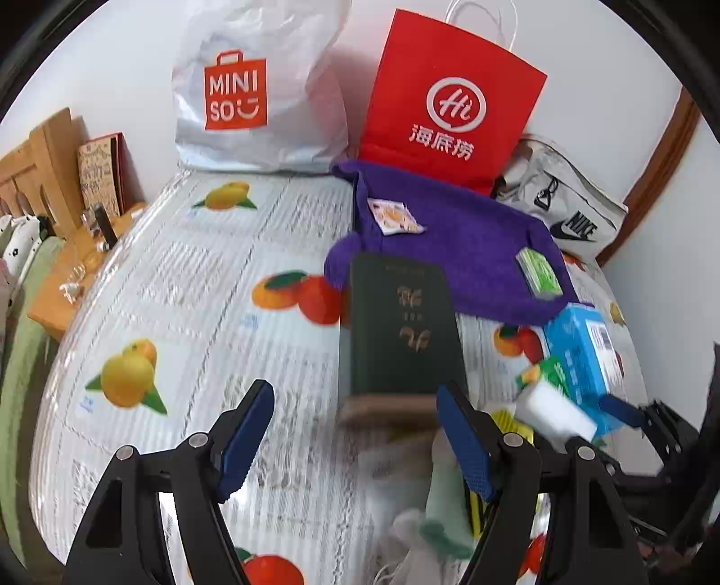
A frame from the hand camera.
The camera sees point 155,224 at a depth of 25.4 centimetres.
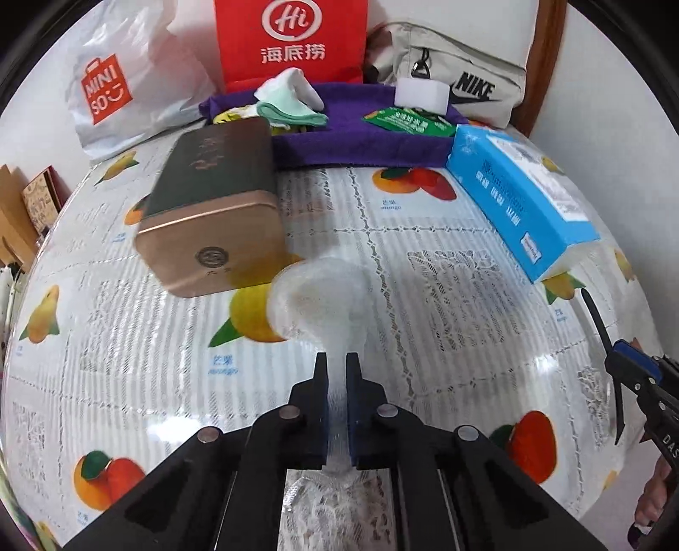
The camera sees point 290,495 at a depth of 9.7 centimetres.
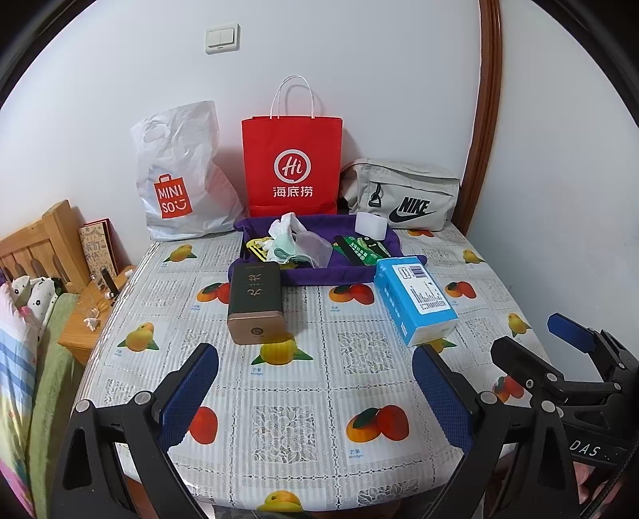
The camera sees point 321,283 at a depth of 44.9 centimetres.
